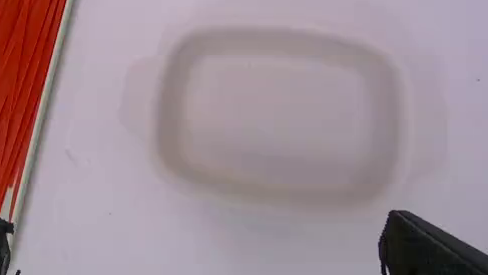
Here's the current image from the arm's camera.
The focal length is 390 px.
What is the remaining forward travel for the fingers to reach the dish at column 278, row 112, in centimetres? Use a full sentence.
To be level with the dish at column 278, row 112, the gripper must still advance 22.1 centimetres.
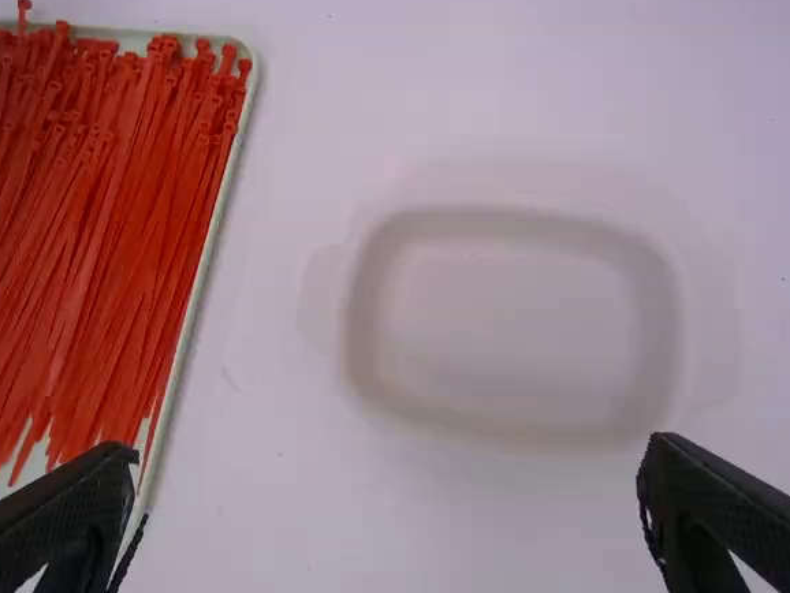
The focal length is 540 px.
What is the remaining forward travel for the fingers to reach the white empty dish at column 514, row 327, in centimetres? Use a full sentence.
To be level with the white empty dish at column 514, row 327, the gripper must still advance 21.3 centimetres.
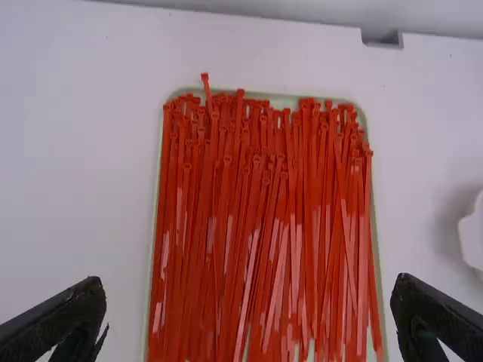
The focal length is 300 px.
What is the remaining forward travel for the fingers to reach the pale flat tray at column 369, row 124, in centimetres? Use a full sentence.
To be level with the pale flat tray at column 369, row 124, the gripper must still advance 32.7 centimetres.
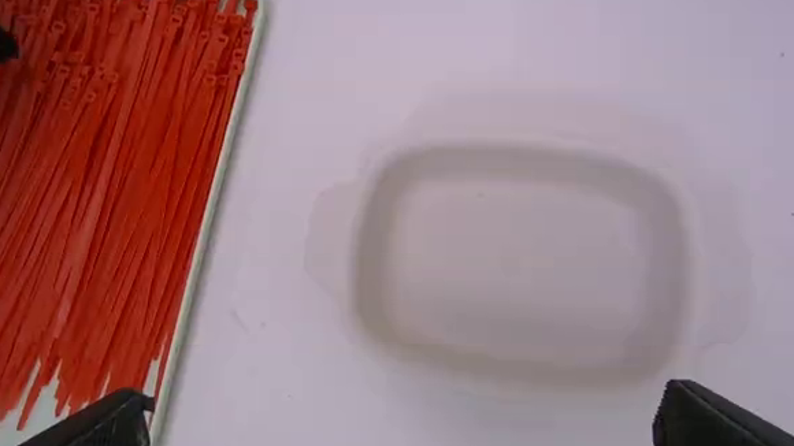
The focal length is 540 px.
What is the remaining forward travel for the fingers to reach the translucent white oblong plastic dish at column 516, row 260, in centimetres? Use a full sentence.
To be level with the translucent white oblong plastic dish at column 516, row 260, the gripper must still advance 21.8 centimetres.
